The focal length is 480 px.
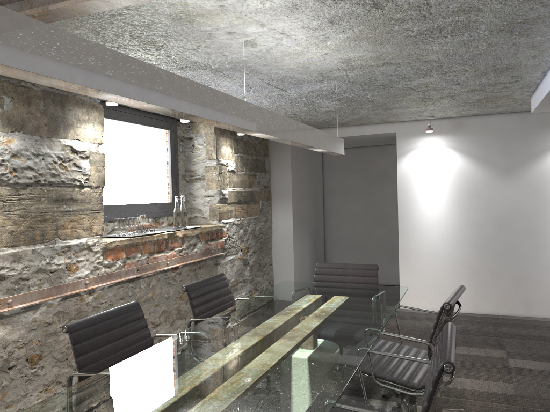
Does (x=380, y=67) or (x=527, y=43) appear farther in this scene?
(x=380, y=67)

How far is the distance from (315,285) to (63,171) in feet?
5.99

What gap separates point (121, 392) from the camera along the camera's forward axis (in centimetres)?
161

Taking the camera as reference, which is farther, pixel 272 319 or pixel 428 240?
pixel 428 240

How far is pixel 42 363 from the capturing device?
9.21ft

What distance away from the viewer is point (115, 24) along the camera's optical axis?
214 centimetres

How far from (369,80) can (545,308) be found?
329 centimetres

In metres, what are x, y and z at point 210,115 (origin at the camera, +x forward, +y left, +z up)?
(1.64, 0.22, 0.31)

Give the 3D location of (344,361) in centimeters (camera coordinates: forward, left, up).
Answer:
(185, -27, -60)

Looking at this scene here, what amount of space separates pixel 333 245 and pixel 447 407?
4271 mm

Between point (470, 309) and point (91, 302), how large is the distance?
3959 millimetres

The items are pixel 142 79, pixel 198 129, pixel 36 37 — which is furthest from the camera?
pixel 198 129

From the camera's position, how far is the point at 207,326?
2.39m

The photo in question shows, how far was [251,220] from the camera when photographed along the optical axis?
550 cm

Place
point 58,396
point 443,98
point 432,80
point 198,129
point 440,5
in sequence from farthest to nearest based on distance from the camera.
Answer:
point 198,129, point 443,98, point 432,80, point 440,5, point 58,396

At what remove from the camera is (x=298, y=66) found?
9.63 ft

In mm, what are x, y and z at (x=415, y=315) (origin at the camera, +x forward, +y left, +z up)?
(5196, -1532, -1192)

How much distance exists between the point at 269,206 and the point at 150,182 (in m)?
1.93

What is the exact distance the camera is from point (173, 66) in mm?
2871

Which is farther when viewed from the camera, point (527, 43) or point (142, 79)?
point (527, 43)

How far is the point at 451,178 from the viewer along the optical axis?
17.2ft

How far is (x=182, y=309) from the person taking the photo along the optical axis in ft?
13.7

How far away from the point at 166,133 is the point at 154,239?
1315 millimetres
